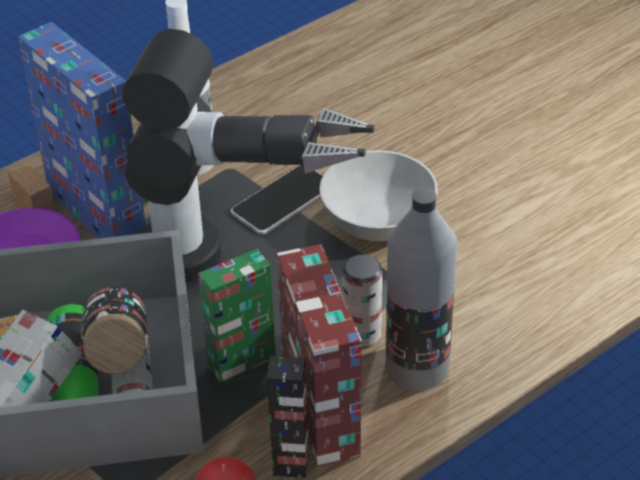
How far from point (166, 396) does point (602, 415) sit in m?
1.390

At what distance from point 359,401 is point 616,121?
0.819m

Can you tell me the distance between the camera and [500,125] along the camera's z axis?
235.6 centimetres

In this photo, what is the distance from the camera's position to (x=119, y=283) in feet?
6.710

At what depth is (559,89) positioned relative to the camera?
2.424m

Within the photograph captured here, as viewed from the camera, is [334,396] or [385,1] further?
[385,1]

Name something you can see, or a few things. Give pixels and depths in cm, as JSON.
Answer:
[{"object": "phone", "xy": [279, 200], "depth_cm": 221.8}, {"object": "box", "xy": [238, 315], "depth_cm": 189.2}]

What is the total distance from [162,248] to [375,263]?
1.002ft

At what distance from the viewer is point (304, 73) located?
247.0 cm

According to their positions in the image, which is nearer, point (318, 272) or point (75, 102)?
point (318, 272)

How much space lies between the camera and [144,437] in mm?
1836

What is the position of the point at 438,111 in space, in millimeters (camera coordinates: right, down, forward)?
(196, -213, 2386)

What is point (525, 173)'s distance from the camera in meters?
2.267

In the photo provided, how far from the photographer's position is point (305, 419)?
178.0 centimetres

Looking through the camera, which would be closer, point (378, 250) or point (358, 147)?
point (378, 250)

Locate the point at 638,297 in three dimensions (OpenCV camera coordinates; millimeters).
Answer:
(456, 82, 2064)

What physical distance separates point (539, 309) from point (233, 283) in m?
0.470

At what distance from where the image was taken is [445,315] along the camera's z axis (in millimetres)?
1863
